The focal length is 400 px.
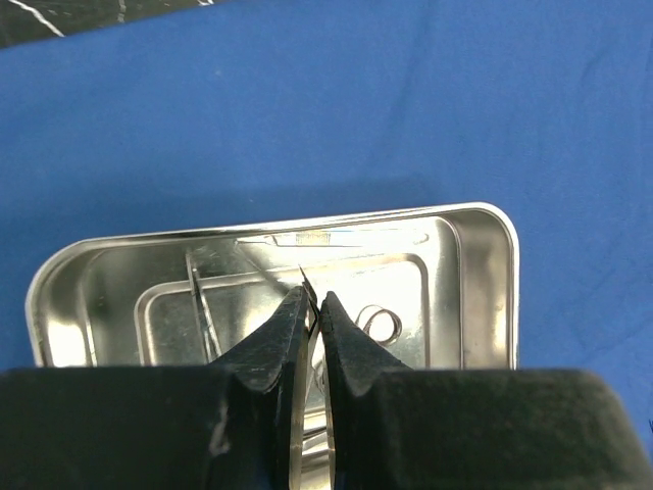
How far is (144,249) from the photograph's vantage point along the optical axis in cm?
20.8

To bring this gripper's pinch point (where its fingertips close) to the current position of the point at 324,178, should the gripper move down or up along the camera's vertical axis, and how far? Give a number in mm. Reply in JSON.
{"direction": "up", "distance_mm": 59}

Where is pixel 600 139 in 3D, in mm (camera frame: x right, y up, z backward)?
(201, 77, -282)

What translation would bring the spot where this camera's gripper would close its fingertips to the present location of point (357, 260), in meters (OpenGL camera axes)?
(0.025, 0.011, -0.093)

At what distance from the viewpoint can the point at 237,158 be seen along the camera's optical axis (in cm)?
21.6

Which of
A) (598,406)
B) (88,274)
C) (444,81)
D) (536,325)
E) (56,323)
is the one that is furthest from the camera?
(536,325)

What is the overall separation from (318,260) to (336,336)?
5.51 inches

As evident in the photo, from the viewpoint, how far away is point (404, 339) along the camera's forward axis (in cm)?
25.8

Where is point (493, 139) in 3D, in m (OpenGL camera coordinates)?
(0.113, 0.070, -0.258)

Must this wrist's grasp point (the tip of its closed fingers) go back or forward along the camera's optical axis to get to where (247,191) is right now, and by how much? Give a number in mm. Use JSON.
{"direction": "forward", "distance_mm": 70}

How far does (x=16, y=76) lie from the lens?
0.184 m

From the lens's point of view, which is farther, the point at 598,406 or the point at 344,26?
the point at 344,26

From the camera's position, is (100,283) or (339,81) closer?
(100,283)

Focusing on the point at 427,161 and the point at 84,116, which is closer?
the point at 84,116

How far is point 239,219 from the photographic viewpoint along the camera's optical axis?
8.69 inches

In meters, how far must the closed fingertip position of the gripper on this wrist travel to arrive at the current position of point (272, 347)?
0.060

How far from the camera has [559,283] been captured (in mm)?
288

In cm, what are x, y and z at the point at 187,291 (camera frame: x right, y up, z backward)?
(-7.2, -2.4, -21.8)

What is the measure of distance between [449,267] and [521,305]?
0.069 meters

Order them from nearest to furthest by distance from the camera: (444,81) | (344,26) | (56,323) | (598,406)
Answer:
(598,406), (56,323), (344,26), (444,81)

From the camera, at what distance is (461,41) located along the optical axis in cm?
24.4

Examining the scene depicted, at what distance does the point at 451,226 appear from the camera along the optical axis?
0.836 feet

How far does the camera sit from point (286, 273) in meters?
0.231

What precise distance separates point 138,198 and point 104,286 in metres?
0.049

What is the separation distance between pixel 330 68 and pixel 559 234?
7.76 inches

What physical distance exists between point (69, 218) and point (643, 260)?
393mm

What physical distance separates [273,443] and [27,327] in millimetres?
199
